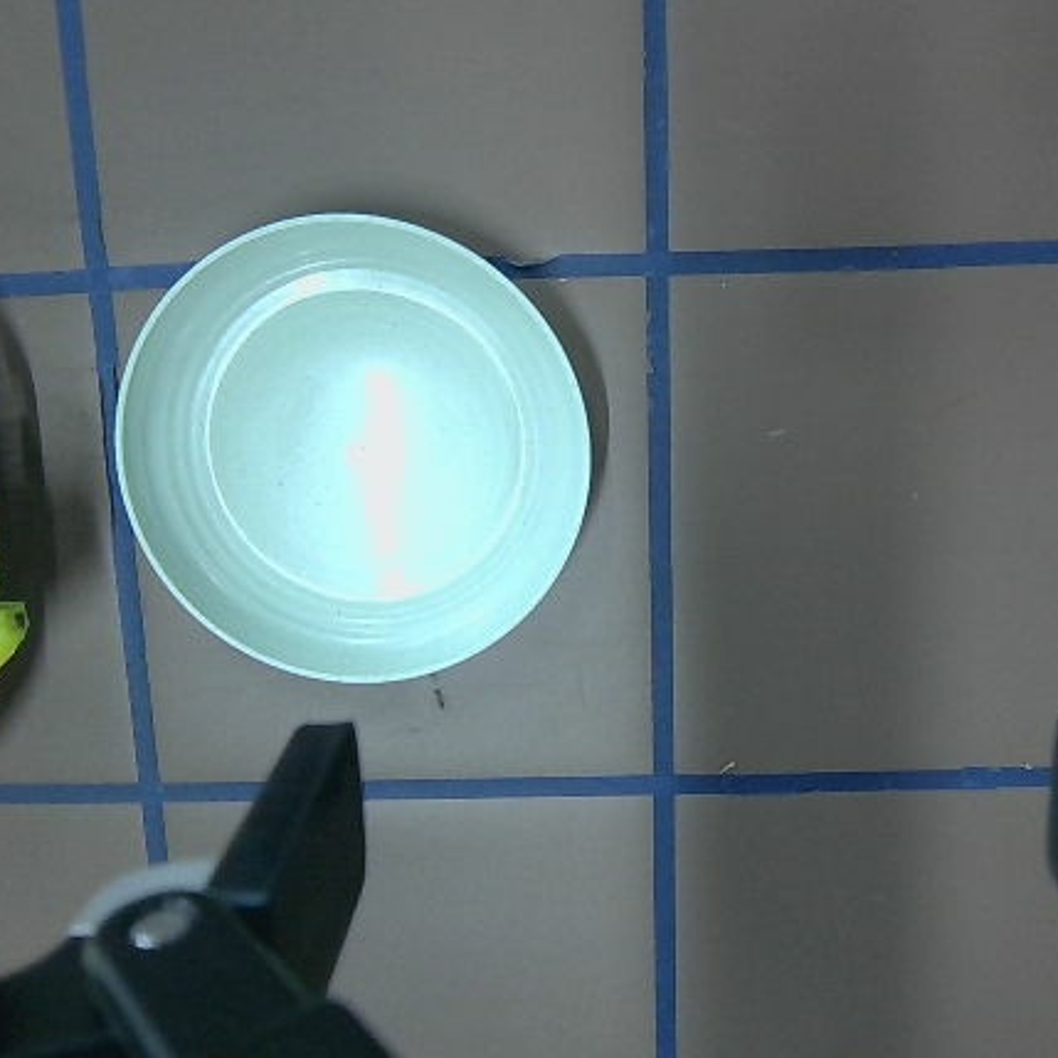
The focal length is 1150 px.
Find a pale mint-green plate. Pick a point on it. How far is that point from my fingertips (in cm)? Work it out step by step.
Where the fingertips would meet: at (704, 742), depth ≈ 15.9 cm
Pale mint-green plate: at (351, 442), depth ≈ 49.5 cm
Ahead = object depth − fingertip depth = 49.5 − 15.9 = 33.6 cm
Right of the fingertips ≈ -12.7 cm
Down from the fingertips ≈ -4.7 cm
Distance = √(ahead² + right² + down²) = √(33.6² + (-12.7)² + (-4.7)²) = 36.2 cm
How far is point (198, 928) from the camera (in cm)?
9.9
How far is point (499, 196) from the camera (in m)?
0.480
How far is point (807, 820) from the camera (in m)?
0.532
